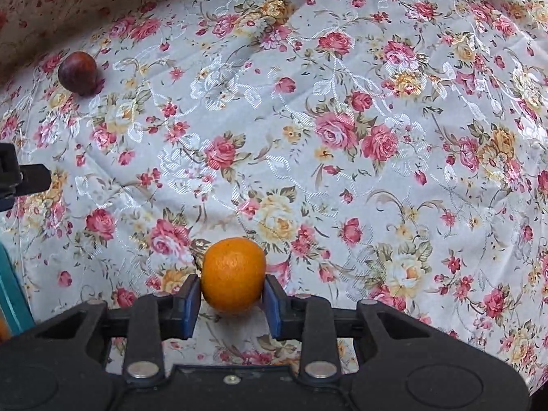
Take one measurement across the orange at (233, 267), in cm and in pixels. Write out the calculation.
True span ≈ 3.7 cm
Edge pixels: (226, 312), (239, 237)
Span in pixels = √((239 - 226)² + (312 - 237)²) = 76 px
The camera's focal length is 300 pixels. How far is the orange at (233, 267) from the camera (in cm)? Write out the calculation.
Distance = focal length · true span / span in pixels = 300 · 3.7 / 76 = 14.6 cm
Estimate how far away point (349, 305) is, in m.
0.180
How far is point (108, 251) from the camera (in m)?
0.209
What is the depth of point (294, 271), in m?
0.188
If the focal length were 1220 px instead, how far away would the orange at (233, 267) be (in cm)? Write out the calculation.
Distance = focal length · true span / span in pixels = 1220 · 3.7 / 76 = 59.4 cm
